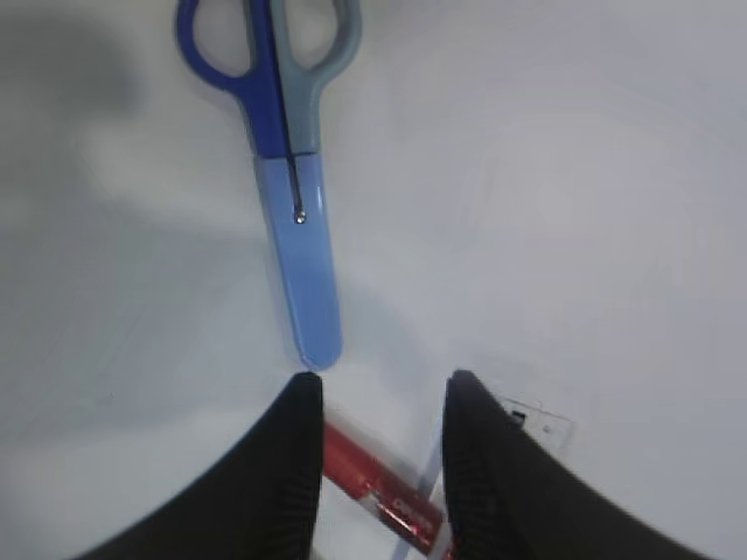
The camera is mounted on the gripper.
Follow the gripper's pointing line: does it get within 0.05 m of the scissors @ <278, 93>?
no
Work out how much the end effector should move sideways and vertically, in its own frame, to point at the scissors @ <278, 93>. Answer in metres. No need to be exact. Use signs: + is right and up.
-0.03, 0.06
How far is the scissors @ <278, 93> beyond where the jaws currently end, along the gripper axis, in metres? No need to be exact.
0.07
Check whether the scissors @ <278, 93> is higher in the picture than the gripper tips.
yes
